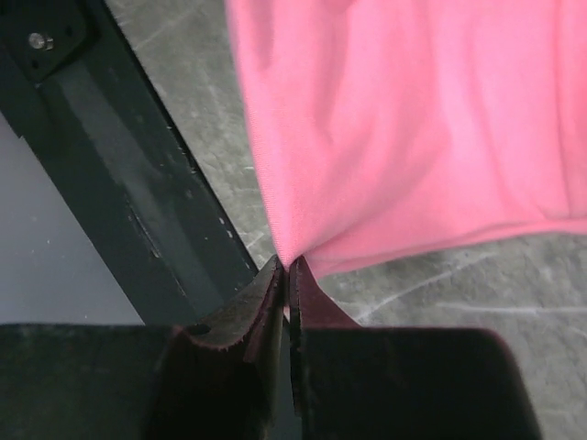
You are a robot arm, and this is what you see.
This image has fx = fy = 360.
Is the gap between the camera and the point at (104, 85) smaller than 10 cm? Reply YES or NO.
Answer: NO
I want to know how far the point at (172, 161) is from the camera. Tell me briefly.
Answer: It's 25.5 cm away.
Estimate how far the point at (146, 306) lies from the point at (104, 85) in the physical scene. Tell me briefly.
Answer: Roughly 17.4 cm.
